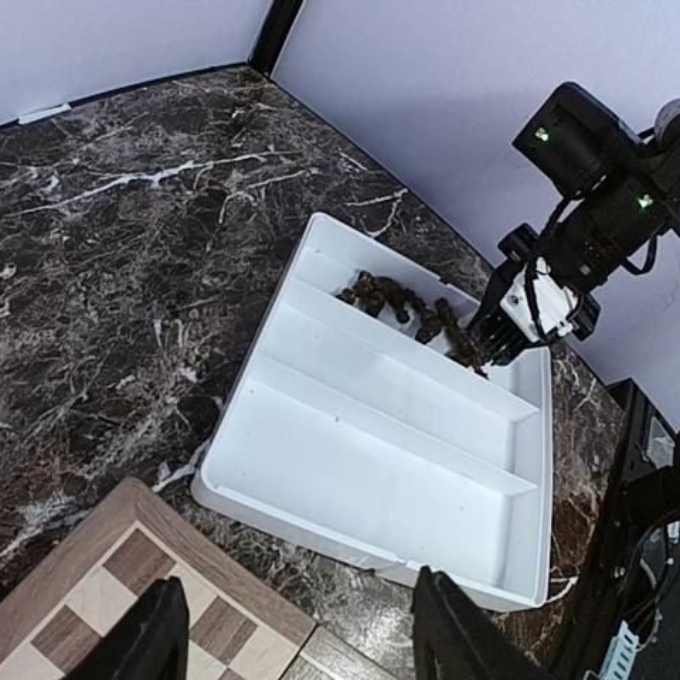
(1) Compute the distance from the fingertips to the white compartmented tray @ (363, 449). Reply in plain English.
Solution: Distance from the fingertips to the white compartmented tray: 27.2 cm.
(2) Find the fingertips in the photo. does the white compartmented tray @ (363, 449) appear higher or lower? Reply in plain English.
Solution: In the photo, the white compartmented tray @ (363, 449) appears higher than the fingertips.
